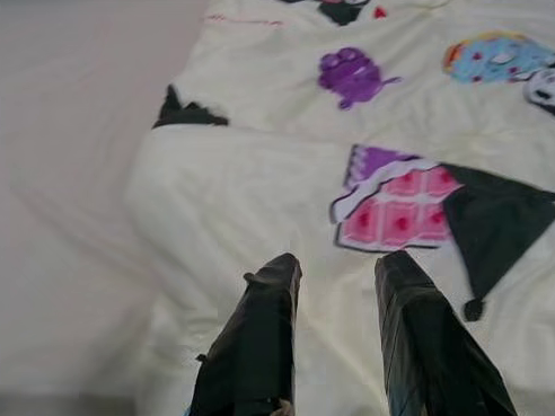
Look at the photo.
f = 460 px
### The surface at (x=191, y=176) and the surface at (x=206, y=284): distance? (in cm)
9.8 cm.

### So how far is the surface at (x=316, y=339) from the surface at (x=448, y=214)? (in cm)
12.0 cm.

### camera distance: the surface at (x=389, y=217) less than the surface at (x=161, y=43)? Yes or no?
Yes.

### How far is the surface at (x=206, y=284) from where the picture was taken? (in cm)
32.0 cm.

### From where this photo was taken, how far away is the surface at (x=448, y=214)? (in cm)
30.2 cm.

